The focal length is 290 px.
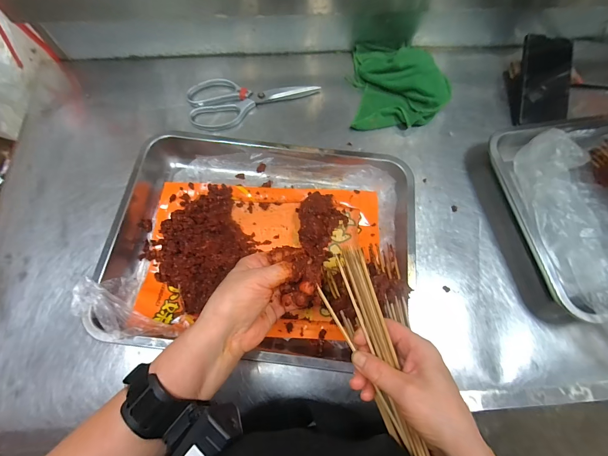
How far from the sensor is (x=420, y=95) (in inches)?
19.66

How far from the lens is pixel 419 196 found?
0.461 m

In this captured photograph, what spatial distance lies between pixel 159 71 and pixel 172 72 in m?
0.025

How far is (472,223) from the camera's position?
1.464 feet

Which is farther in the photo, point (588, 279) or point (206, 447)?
point (588, 279)

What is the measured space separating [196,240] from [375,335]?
0.834ft

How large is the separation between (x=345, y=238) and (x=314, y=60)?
369 mm

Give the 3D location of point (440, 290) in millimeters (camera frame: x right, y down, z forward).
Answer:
(190, 87, 406)

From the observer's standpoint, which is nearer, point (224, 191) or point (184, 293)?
point (184, 293)

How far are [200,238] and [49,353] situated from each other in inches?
9.10

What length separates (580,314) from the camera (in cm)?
35.7

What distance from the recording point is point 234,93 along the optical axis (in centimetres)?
49.9

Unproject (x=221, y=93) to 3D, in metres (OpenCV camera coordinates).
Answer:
(-0.142, -0.231, 0.499)

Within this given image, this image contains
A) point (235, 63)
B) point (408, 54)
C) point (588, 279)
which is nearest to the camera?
point (588, 279)

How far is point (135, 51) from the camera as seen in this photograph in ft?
1.725

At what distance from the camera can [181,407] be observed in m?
0.236

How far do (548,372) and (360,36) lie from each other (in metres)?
0.597

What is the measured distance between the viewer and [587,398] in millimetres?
358

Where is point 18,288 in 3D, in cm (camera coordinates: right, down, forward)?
(-38.1, 8.0, 38.8)

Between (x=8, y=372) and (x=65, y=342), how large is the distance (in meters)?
0.067

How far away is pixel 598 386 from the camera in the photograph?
1.198 ft

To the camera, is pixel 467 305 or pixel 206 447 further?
pixel 467 305

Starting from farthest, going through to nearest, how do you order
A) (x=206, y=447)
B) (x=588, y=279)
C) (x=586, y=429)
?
(x=586, y=429) > (x=588, y=279) > (x=206, y=447)
